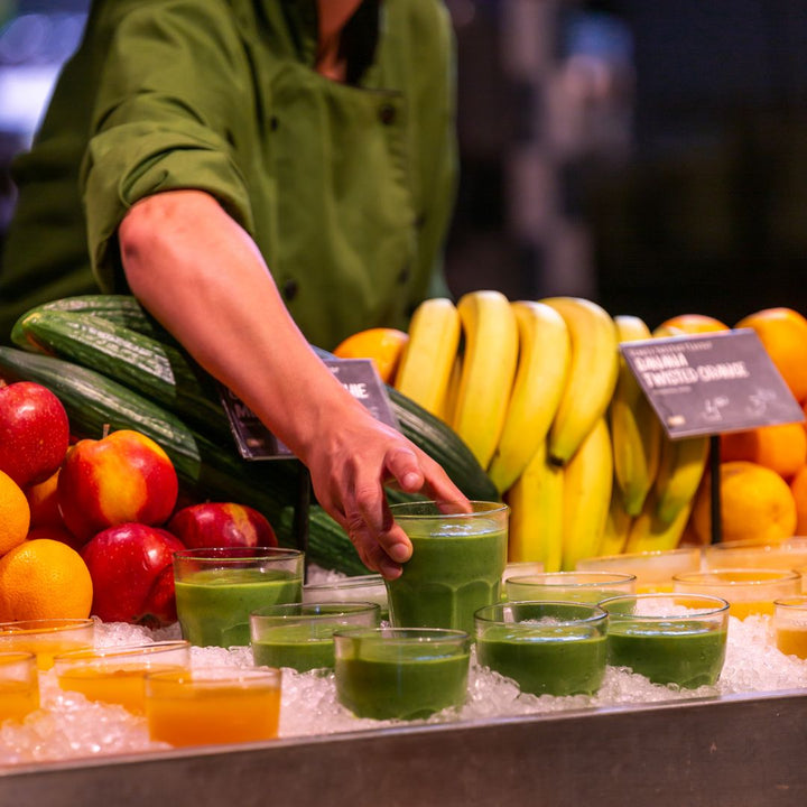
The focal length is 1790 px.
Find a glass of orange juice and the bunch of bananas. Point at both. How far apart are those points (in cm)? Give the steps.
Glass of orange juice: at (119, 670), depth ≈ 97.9 cm
Bunch of bananas: at (555, 423), depth ≈ 144.5 cm
Difference in the image plane ≈ 30.6 cm
Depth difference = 144.5 - 97.9 = 46.6 cm
Distance = sqrt(difference in the image plane^2 + depth difference^2) = sqrt(30.6^2 + 46.6^2) = 55.7 cm
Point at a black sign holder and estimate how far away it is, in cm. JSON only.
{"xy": [712, 391], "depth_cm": 143.8}
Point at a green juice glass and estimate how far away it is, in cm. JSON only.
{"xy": [448, 564], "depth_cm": 106.6}
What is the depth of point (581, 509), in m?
1.427
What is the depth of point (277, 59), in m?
1.634
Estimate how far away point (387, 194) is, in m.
1.782
